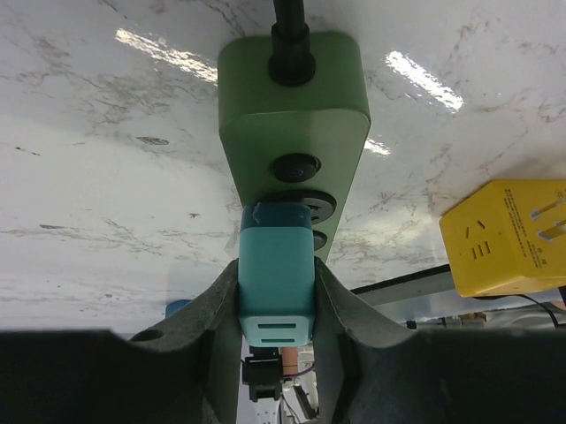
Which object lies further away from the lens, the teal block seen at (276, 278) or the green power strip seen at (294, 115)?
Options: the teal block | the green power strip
the teal block
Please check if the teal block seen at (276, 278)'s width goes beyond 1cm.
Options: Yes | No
Yes
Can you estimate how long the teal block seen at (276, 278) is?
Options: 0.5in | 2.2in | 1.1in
2.2in
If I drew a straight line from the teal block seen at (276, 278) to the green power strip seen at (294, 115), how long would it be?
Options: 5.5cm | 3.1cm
5.5cm
